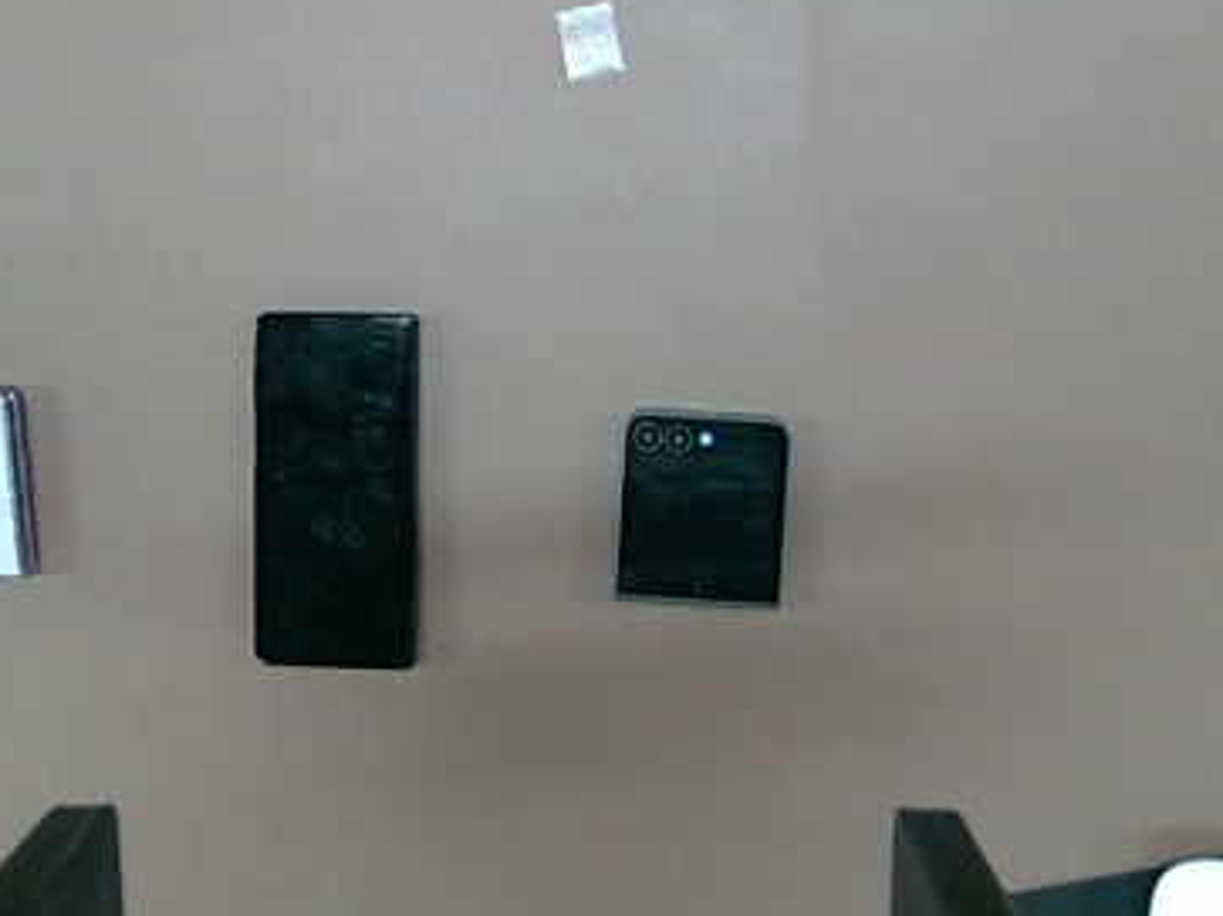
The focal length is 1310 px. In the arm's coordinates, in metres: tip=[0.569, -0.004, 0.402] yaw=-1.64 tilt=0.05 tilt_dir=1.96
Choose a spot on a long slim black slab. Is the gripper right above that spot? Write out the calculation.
Long slim black slab: at (332, 488)
Where the gripper would land: (615, 382)
Offset right in the image ≈ -0.124 m
Offset up in the image ≈ -0.043 m
Image right, in the arm's axes = (cos(yaw), sin(yaw)) = (cos(-1.64), sin(-1.64)) = (-0.069, -0.998)
Image up, in the arm's axes = (-sin(yaw), cos(yaw)) = (0.998, -0.069)
Move = offset right * image right + offset up * image up = -0.124 * (-0.069, -0.998) + (-0.043) * (0.998, -0.069) = (-0.034, 0.127) m
Target = tip + move = (0.569, -0.004) + (-0.034, 0.127) = (0.535, 0.123) m
Distance to move = sqrt((-0.034)^2 + 0.127^2) = 0.131 m
Lined up (within 0.02 m)? 0.131 >= 0.02, so no
